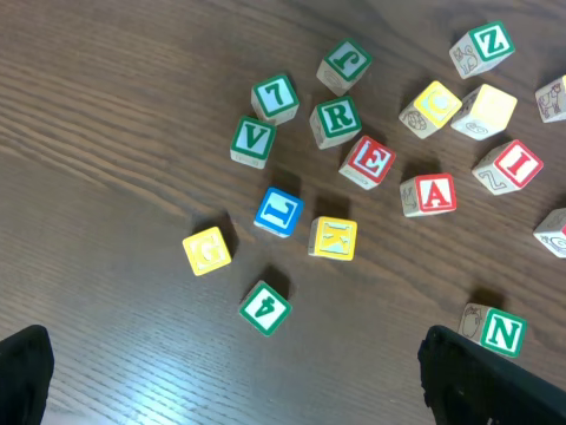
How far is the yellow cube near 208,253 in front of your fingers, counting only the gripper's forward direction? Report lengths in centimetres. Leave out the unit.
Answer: 18.0
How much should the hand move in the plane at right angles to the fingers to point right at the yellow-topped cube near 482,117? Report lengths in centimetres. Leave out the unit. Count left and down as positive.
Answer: (-20.0, -0.7)
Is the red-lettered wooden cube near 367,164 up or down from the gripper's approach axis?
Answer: down
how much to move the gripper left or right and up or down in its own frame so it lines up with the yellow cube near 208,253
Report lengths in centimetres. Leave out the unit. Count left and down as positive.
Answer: (1.8, 8.5)
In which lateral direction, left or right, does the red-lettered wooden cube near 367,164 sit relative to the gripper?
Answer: right
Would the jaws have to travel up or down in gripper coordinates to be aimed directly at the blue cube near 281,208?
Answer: down
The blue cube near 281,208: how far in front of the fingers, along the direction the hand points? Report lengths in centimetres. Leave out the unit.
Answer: 19.8
